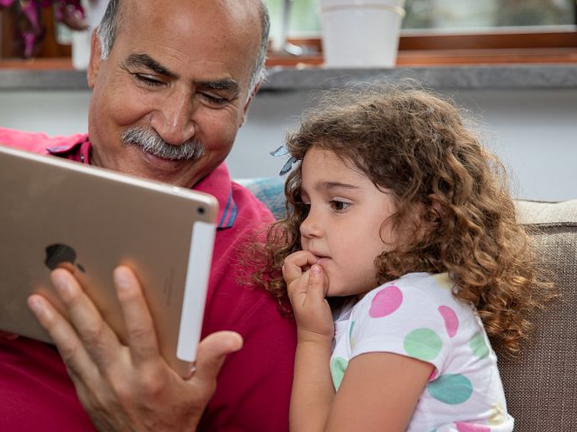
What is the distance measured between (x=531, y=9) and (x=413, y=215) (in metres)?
1.44

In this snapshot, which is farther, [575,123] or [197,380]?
[575,123]

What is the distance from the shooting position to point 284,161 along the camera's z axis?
2.24 m

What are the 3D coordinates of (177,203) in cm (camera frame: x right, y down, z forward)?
(-12, -1, 90)

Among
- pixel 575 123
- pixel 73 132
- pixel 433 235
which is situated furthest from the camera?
pixel 73 132

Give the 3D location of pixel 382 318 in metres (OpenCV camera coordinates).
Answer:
(0.13, 0.14, 1.14)

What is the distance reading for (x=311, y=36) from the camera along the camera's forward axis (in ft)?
8.56

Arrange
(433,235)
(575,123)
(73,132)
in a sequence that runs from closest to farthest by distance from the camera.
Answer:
(433,235)
(575,123)
(73,132)

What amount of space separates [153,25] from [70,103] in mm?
1162

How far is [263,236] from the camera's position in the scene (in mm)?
1454

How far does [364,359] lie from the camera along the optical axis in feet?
3.67

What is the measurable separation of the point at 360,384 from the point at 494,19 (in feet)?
5.46

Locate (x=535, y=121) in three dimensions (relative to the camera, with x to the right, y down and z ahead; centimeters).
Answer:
(61, -24, 210)

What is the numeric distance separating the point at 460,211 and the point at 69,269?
561mm

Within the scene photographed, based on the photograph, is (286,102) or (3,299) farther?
(286,102)

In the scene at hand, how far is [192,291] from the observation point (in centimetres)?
92

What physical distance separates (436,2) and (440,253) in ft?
4.83

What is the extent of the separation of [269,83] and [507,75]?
1.97 feet

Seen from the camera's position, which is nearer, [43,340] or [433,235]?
[43,340]

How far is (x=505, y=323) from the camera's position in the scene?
124cm

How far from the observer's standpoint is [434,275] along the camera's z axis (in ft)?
3.95

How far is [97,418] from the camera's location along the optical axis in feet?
3.52

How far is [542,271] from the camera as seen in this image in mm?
1307
